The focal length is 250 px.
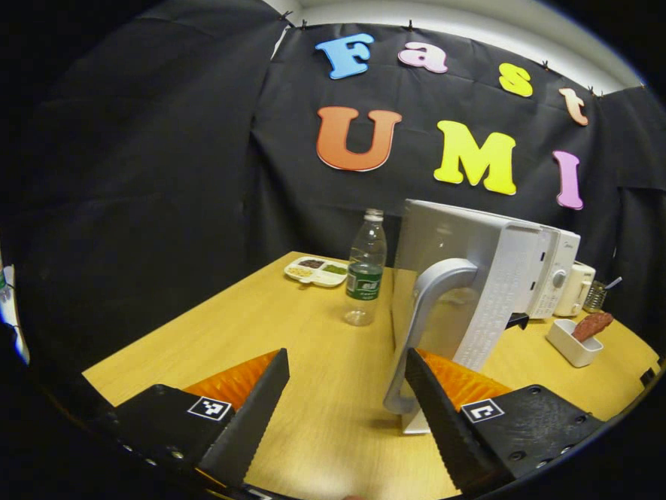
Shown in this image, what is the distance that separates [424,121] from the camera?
0.725 metres

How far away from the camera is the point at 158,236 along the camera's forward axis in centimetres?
58.1

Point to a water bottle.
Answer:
(366, 272)

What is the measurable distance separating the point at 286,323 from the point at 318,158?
65.1cm

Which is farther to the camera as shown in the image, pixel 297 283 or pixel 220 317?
pixel 297 283

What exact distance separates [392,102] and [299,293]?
2.693ft

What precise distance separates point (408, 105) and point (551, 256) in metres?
0.758

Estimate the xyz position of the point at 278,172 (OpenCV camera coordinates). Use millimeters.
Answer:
(-196, -311, 798)

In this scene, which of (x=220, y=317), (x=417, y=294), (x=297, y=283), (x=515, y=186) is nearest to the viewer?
(x=417, y=294)

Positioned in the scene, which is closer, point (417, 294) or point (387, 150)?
point (417, 294)

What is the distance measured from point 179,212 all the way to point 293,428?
70.4 centimetres

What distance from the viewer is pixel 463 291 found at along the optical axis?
12.4cm

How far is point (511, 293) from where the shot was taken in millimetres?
104

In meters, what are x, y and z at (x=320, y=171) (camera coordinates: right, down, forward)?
(-0.049, -0.311, 0.799)

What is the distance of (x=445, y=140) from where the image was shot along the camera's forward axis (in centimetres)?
72.5

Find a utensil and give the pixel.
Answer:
[597, 297]

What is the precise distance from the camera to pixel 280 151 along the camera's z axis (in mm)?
783

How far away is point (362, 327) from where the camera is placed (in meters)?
0.385

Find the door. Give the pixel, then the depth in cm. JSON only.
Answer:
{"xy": [479, 275], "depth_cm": 11.1}

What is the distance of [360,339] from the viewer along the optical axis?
34.9 centimetres
